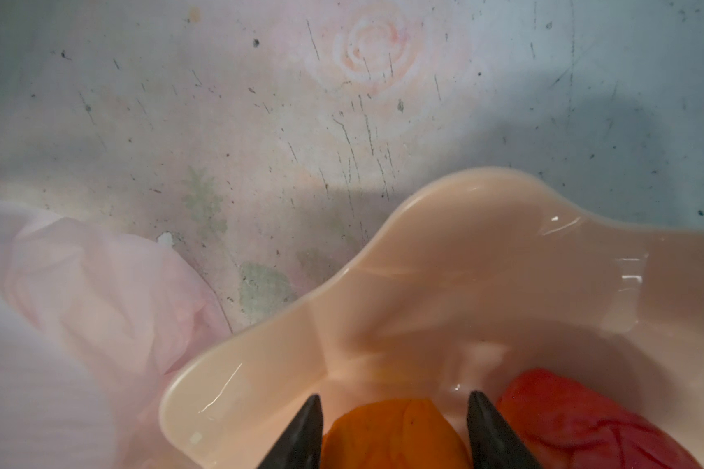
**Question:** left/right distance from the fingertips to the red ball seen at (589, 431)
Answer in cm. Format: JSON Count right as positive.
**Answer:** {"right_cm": 6.2}

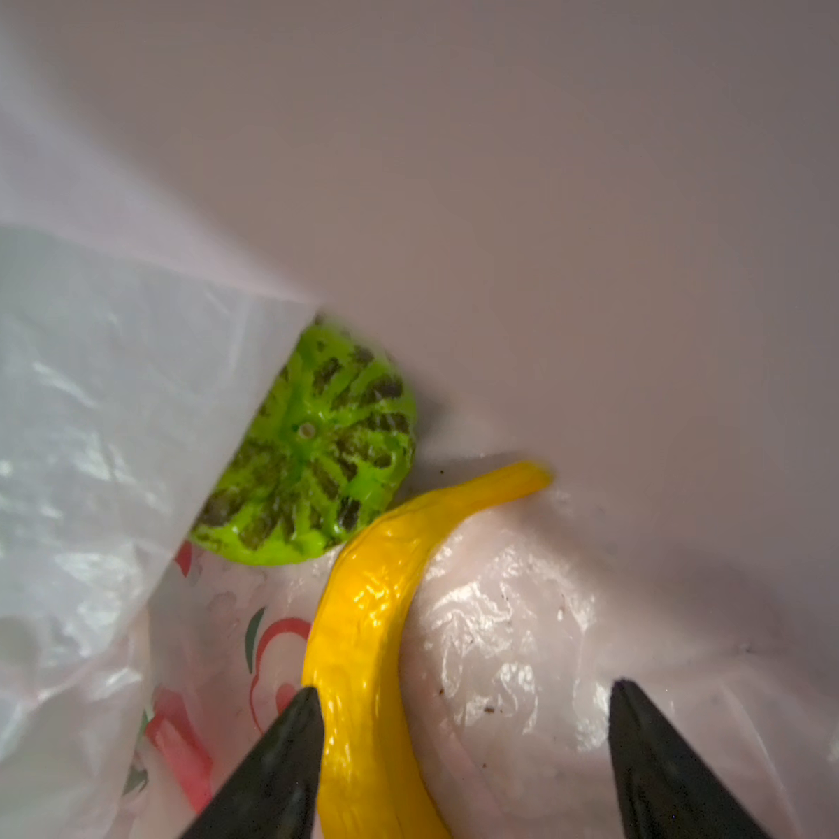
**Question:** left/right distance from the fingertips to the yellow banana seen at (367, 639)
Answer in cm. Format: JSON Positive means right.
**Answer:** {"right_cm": -2.7}

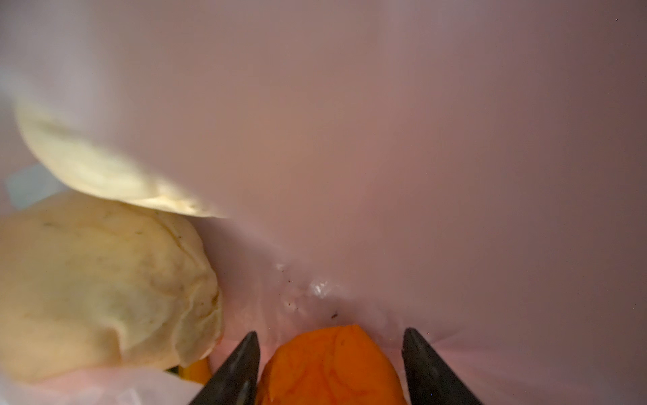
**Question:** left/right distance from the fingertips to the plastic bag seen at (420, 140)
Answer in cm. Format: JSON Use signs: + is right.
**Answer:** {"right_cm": 4.2}

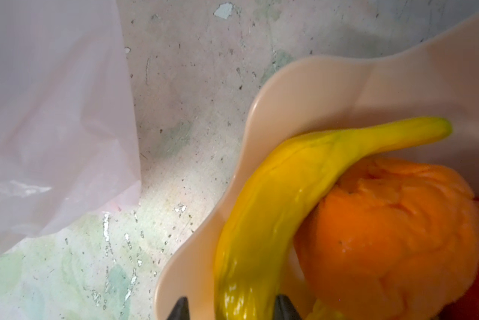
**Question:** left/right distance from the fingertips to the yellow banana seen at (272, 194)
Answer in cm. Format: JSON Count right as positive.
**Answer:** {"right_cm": 1.8}

